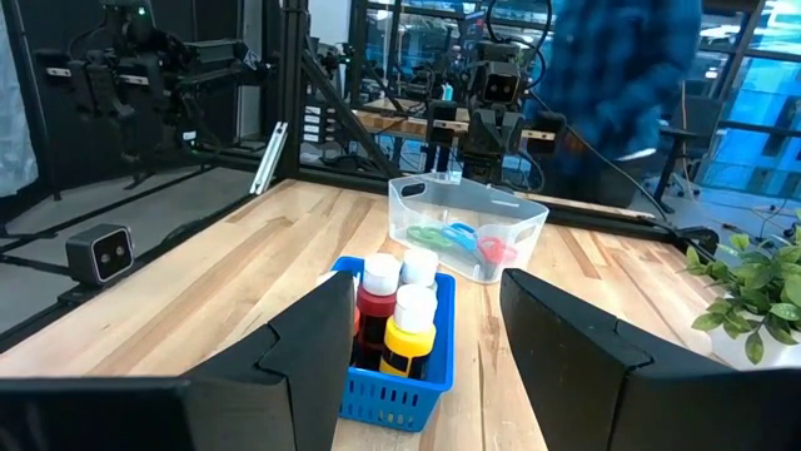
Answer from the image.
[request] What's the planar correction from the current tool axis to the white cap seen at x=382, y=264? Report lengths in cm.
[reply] Go 2.3 cm left and 7.9 cm down.
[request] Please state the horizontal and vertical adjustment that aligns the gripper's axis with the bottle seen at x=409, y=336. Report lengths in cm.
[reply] It's 0.4 cm left and 10.6 cm down in the gripper's frame.
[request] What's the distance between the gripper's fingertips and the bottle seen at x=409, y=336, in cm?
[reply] Around 16.4 cm to the bottle seen at x=409, y=336.
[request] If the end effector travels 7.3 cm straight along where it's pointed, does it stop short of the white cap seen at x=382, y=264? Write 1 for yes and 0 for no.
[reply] 1
